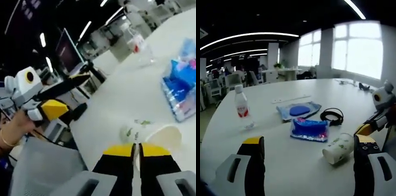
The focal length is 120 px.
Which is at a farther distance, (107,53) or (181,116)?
(107,53)

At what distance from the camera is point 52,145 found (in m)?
0.33

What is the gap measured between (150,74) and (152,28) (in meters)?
3.60

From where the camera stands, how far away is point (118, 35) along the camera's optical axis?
4.98m

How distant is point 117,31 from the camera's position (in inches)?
193.52

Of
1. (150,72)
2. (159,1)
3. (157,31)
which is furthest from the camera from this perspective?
(159,1)

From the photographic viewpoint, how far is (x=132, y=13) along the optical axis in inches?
108.59

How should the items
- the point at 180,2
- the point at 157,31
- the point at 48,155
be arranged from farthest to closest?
the point at 180,2 > the point at 157,31 > the point at 48,155

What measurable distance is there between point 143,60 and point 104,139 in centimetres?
30.8

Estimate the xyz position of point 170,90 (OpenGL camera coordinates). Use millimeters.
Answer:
(150, 15, -224)

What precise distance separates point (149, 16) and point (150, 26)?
360 millimetres

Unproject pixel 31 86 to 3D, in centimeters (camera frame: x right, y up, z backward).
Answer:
(-15.2, 2.0, -24.7)

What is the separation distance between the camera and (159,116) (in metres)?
0.21

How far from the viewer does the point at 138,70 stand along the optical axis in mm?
445

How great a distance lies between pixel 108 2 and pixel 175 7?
3.73 metres

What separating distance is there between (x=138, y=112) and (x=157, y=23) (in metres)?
3.62

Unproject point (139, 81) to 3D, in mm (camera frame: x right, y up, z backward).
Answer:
(133, 54, -374)

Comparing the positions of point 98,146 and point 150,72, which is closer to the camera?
point 98,146

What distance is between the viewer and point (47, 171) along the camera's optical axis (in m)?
0.24

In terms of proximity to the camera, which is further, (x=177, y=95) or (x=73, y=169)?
(x=73, y=169)

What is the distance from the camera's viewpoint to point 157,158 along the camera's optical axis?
2.83 inches

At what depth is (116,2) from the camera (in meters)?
4.26

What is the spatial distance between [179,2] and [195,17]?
2113 mm
